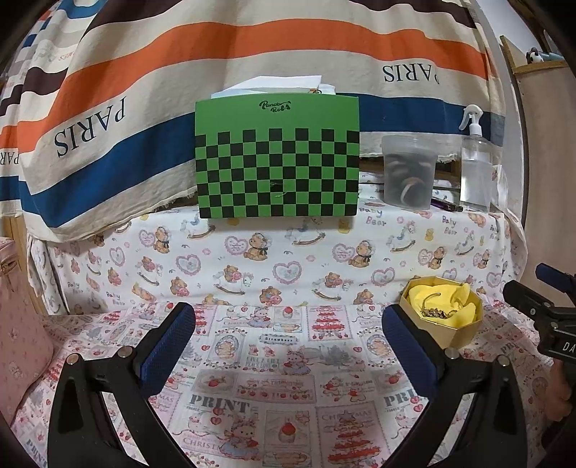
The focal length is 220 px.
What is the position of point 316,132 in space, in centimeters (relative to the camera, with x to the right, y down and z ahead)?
(3.0, -10.8, 20.2)

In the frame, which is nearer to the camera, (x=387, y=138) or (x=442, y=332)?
(x=442, y=332)

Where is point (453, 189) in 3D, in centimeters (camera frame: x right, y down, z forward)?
(35.5, -10.9, 36.2)

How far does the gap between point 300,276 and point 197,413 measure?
203 mm

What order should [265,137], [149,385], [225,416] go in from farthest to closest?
[265,137], [225,416], [149,385]

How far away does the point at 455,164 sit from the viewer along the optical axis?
364 mm

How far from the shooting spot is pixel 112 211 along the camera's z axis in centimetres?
23.5

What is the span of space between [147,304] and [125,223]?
0.131 m

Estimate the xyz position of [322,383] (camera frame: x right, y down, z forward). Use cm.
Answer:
(3.5, 13.8, 17.8)

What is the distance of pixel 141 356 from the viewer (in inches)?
2.38

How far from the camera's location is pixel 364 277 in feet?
0.931

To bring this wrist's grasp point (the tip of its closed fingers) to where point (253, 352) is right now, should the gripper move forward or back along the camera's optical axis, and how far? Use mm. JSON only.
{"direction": "forward", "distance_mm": 89}

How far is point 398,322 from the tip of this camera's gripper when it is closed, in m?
0.067

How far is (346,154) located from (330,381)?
0.228 m

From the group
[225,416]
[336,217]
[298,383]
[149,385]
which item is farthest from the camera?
[336,217]

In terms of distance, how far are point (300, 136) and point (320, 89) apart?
8.2 cm

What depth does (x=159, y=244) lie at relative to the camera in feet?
0.872

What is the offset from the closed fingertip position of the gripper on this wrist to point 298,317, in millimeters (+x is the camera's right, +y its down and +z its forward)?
(16, 65, 143)

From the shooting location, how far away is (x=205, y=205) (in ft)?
0.746

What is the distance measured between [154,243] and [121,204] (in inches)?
2.92

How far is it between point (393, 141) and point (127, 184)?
36.8cm

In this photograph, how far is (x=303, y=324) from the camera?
263 millimetres

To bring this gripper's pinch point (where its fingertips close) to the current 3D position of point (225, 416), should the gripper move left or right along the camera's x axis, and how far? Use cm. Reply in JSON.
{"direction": "left", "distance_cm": 5.1}

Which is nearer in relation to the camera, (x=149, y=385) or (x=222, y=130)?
(x=149, y=385)

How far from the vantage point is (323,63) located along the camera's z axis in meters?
0.259

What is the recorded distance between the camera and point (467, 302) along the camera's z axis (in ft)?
0.754
